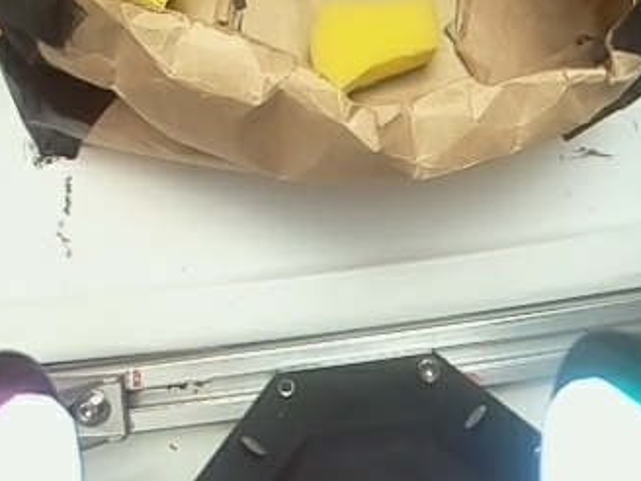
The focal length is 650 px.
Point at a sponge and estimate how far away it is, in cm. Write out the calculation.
Position in the image: (376, 42)
Edge pixels: (311, 49), (440, 42)
Apparent size = √((440 - 311)² + (49 - 42)²) = 129 px
True size ≈ 5.4 cm
Distance from the camera = focal length · true size / apparent size = 650 · 5.4 / 129 = 27.2 cm
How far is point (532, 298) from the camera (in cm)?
27.7
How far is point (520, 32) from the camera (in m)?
0.289
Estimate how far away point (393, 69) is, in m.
0.275
